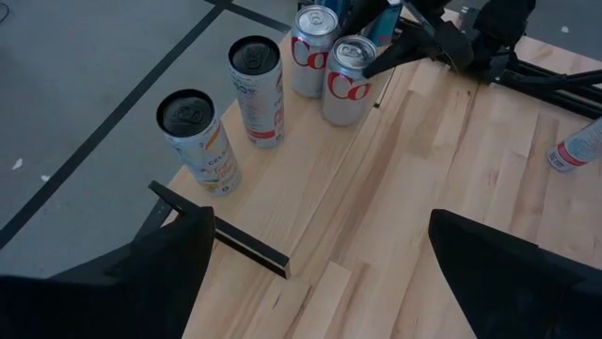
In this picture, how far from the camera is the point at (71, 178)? 1469 millimeters
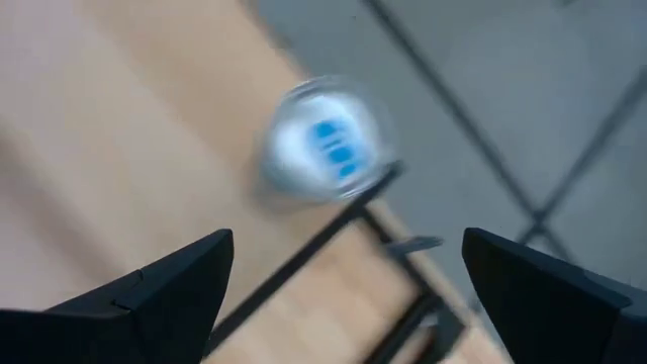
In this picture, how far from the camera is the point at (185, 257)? 82 millimeters
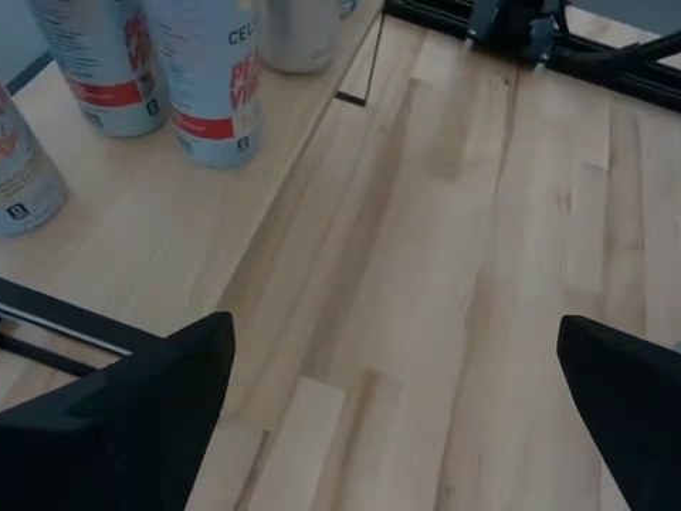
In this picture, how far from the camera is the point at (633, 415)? 79 millimeters
